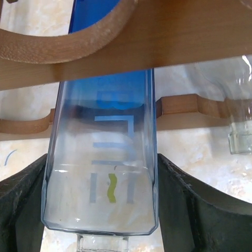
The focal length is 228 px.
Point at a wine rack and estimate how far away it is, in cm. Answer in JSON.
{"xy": [45, 47], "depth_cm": 9.9}
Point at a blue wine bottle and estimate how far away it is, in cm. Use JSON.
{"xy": [100, 126], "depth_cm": 12.8}
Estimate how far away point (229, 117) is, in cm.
16.2
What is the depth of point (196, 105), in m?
0.164
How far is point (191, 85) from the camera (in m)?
0.212
